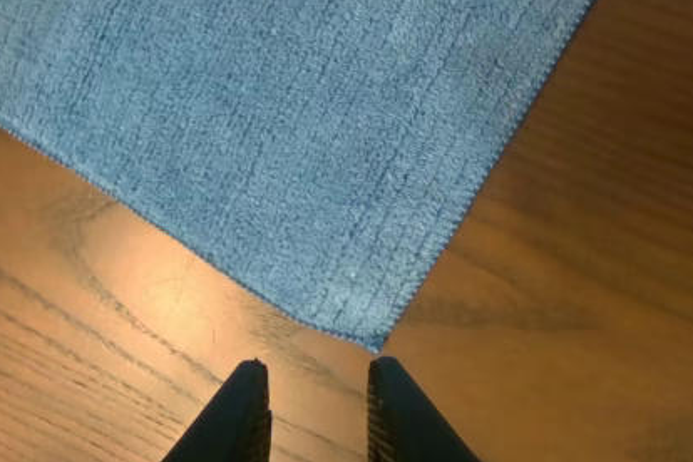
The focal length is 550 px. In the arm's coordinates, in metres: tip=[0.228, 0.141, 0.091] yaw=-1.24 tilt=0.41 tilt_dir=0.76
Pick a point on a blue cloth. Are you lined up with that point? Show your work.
Blue cloth: at (273, 59)
Going straight down, the gripper lands at: (363, 280)
Offset right in the image ~ -0.033 m
Offset up in the image ~ 0.079 m
Image right, in the arm's axes = (cos(yaw), sin(yaw)) = (cos(-1.24), sin(-1.24)) = (0.325, -0.946)
Image up, in the arm's axes = (-sin(yaw), cos(yaw)) = (0.946, 0.325)
Move = offset right * image right + offset up * image up = -0.033 * (0.325, -0.946) + 0.079 * (0.946, 0.325) = (0.064, 0.057) m
Goal = tip + move = (0.228, 0.141) + (0.064, 0.057) = (0.292, 0.198) m
Distance to move = sqrt(0.064**2 + 0.057**2) = 0.086 m
Lined up (within 0.02 m)? 0.086 >= 0.02, so no
